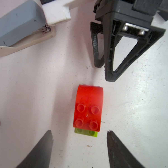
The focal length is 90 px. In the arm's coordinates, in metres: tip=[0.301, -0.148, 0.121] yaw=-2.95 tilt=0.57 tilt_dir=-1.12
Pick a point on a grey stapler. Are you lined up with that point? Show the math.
Grey stapler: pixel (13, 27)
Where the gripper would land: (80, 130)
Gap right in the picture ~ -0.126 m
Gap up in the picture ~ 0.149 m
Picture right, in the arm's axes = (cos(yaw), sin(yaw)) = (cos(-2.95), sin(-2.95)) = (-0.982, -0.190)
Picture up, in the arm's axes = (-sin(yaw), cos(yaw)) = (0.190, -0.982)
Move = gap right * picture right + gap up * picture up = -0.126 * (-0.982, -0.190) + 0.149 * (0.190, -0.982) = (0.152, -0.122) m
New position = tip + move = (0.301, -0.148) + (0.152, -0.122) = (0.453, -0.270) m
Length of the move = sqrt(0.152**2 + (-0.122)**2) = 0.195 m
Lined up (within 0.02 m)? 0.195 >= 0.02, so no
